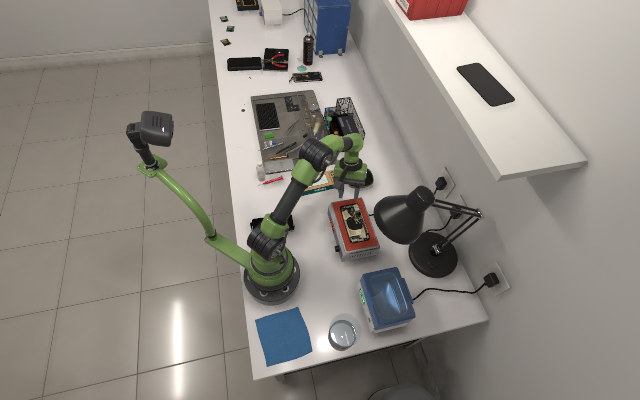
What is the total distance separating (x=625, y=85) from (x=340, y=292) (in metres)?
0.847

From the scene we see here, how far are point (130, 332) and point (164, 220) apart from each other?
64.2 centimetres

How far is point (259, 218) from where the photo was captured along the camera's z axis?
1.191 meters

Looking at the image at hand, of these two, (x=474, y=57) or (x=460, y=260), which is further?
(x=460, y=260)

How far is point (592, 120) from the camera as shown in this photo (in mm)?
650

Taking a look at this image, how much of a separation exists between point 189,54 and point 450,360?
2947 millimetres

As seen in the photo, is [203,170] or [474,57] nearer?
[474,57]

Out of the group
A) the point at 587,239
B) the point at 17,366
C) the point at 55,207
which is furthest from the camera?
the point at 55,207

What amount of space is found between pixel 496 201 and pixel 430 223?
31.6 centimetres

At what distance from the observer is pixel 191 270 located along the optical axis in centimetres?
186.8

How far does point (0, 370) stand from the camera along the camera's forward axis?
1.555 meters

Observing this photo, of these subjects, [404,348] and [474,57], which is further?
[404,348]

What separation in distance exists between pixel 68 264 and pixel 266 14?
5.743ft

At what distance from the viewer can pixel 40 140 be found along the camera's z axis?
228.9cm

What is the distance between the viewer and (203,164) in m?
2.266

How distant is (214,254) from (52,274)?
85.3cm

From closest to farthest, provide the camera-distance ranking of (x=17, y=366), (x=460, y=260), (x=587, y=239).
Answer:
(x=587, y=239) → (x=460, y=260) → (x=17, y=366)

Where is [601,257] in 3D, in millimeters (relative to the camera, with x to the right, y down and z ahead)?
(572, 117, 678)

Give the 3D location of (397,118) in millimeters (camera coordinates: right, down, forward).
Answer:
(345, -362, 1483)

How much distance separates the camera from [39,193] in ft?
6.785

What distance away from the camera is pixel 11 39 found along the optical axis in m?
2.475

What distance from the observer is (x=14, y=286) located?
1761mm

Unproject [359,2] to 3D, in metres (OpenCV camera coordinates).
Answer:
(0.200, -0.998, 1.686)
